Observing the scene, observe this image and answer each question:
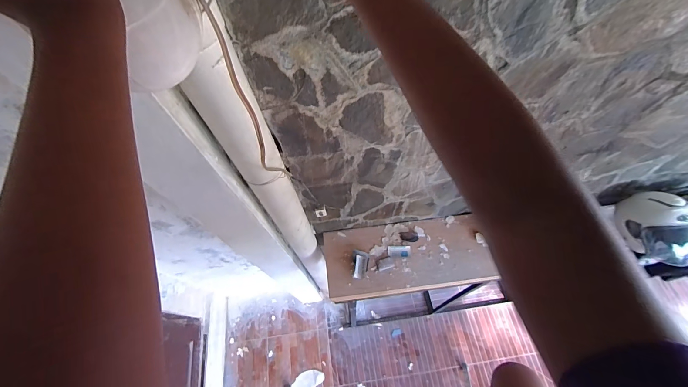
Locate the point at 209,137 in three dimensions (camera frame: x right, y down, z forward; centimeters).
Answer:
(-29.0, -12.1, 65.6)

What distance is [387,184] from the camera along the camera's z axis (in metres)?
1.093

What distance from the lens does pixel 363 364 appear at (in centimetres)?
228.0

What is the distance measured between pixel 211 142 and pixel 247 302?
210.5 cm

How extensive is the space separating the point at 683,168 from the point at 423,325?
180.5 centimetres

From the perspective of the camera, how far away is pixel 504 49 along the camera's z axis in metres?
0.632

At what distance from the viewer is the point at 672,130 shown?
1.062m

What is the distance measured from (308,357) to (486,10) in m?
2.434

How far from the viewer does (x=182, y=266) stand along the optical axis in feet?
5.716

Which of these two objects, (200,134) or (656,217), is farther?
(656,217)

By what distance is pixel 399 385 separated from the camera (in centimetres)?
221.9

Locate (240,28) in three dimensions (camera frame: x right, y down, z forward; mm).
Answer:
(-178, -282, 520)

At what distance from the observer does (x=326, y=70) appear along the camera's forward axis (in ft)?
2.030

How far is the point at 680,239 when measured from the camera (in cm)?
138.7

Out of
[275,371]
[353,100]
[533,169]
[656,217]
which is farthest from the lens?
[275,371]

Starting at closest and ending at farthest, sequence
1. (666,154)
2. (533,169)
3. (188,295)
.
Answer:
(533,169), (666,154), (188,295)

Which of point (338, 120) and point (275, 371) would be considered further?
point (275, 371)

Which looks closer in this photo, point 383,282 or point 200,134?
point 200,134

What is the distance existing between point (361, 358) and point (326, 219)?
1538 mm

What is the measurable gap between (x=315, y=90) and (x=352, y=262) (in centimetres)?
87.0

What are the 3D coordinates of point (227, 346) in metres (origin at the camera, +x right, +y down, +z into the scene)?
(-0.889, 1.170, 2.330)

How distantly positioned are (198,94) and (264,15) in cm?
17.4

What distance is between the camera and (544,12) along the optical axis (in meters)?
0.568
